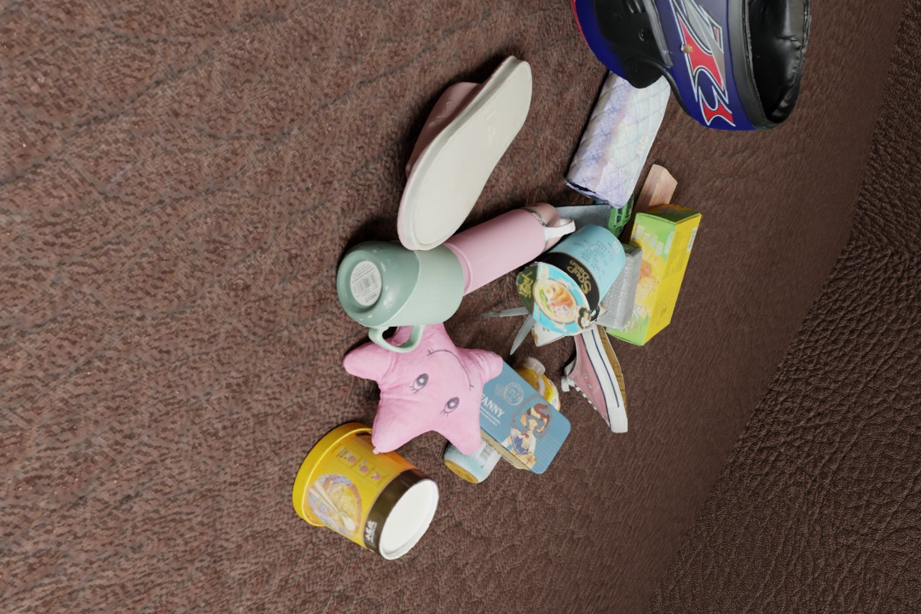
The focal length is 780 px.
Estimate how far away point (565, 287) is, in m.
0.945
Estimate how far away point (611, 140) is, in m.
1.034
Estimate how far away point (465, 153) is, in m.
0.765
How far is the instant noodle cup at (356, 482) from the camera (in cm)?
84.0
